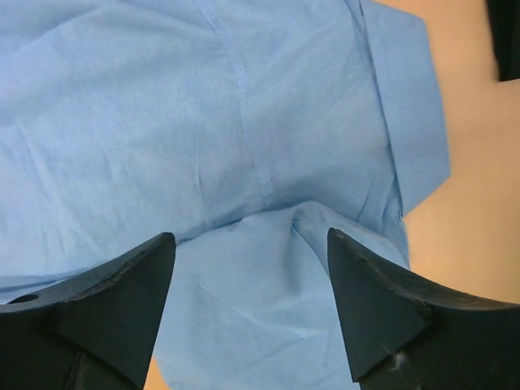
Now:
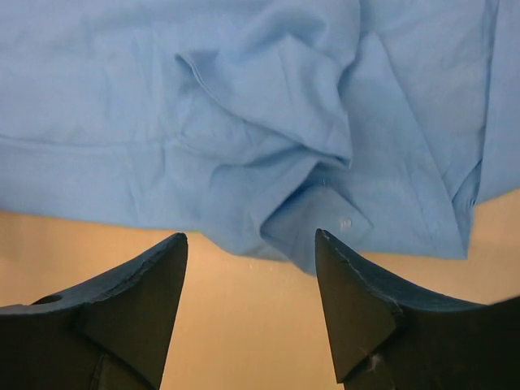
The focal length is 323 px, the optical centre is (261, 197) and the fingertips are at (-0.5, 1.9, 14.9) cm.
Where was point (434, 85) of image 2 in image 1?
[332, 116]
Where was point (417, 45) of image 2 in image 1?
[302, 81]
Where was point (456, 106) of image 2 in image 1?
[359, 130]
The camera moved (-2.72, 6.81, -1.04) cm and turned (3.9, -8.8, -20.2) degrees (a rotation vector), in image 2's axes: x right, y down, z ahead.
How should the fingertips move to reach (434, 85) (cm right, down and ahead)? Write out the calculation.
Match in image 1: (332, 116)
Lens distortion: small
Corrected for the turn = (332, 116) rotated by (-3.9, 8.8, 20.2) degrees = (405, 174)
Shift in y = 174 - 85 = 89 px
Pixels from centre = 174 - 197 = -23 px
Depth = (focal length × move down - pixels from centre × move ahead) / shift = (323 × 6.81 - (-23) × (-1.04)) / 89 = (2199.63 - 23.92) / 89 = 2175.71 / 89 = 24.4 cm
Right of the camera ≈ 13.2 cm
Down from the camera ≈ -8.6 cm
From the fingertips = (right, down, depth) - fingertips = (13.2, -8.6, 24.4) - (-0.5, 1.9, 14.9) = (13.7, -10.5, 9.5) cm
Would the fingertips close on that exact spot? no
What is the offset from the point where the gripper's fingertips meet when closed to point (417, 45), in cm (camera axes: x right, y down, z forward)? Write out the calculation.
Match in image 1: (302, 81)
Lens distortion: small
Corrected for the turn = (302, 81) rotated by (-3.9, 8.8, 20.2) degrees = (387, 131)
Shift in y = 131 - 45 = 86 px
Pixels from centre = 131 - 197 = -66 px
Depth = (focal length × move down - pixels from centre × move ahead) / shift = (323 × 6.81 - (-66) × (-1.04)) / 86 = (2199.63 - 68.64) / 86 = 2130.99 / 86 = 24.8 cm
Right of the camera ≈ 12.1 cm
Down from the camera ≈ -11.9 cm
From the fingertips = (right, down, depth) - fingertips = (12.1, -11.9, 24.8) - (-0.5, 1.9, 14.9) = (12.6, -13.8, 9.9) cm
Would the fingertips close on that exact spot? no
